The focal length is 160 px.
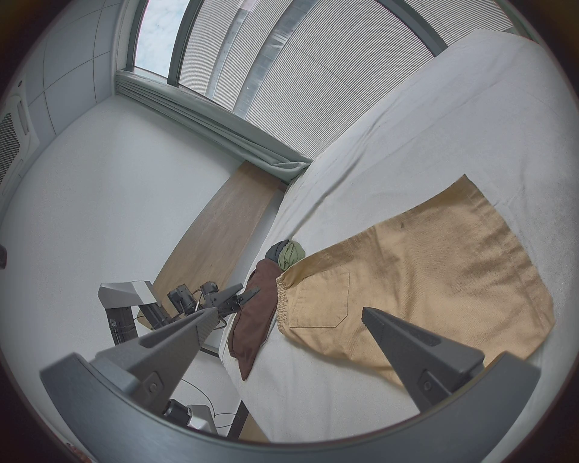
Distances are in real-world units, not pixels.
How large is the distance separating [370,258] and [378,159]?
13.43 inches

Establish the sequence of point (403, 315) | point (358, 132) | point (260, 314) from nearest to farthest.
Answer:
1. point (403, 315)
2. point (260, 314)
3. point (358, 132)

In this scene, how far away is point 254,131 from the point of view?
3.583 feet

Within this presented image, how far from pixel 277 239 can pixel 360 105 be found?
104.4 cm

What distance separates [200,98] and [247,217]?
1.123m

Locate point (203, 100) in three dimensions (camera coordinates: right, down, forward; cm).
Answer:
(-70.9, -108.9, 95.1)

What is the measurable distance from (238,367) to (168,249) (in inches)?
31.02

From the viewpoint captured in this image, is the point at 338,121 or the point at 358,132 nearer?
the point at 358,132

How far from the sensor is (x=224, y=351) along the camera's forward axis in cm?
62.7

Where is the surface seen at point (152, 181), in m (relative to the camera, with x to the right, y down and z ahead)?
(-1.025, -0.378, 0.906)

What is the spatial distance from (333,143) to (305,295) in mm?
1069

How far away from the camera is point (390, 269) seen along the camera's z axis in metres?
0.213

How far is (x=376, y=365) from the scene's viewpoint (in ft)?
0.459

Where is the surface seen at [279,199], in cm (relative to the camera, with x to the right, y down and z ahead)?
(-8.9, -29.9, 139.9)

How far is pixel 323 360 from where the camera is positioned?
23.5 cm

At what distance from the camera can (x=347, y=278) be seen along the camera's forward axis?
278mm

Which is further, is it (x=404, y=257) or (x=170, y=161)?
(x=170, y=161)

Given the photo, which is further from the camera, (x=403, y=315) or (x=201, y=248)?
(x=201, y=248)

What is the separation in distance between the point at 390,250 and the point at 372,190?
21.4cm

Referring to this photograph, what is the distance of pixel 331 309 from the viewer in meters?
0.259

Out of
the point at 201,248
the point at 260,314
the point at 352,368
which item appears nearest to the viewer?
the point at 352,368

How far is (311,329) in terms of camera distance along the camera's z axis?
10.32 inches

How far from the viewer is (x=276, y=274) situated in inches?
21.69
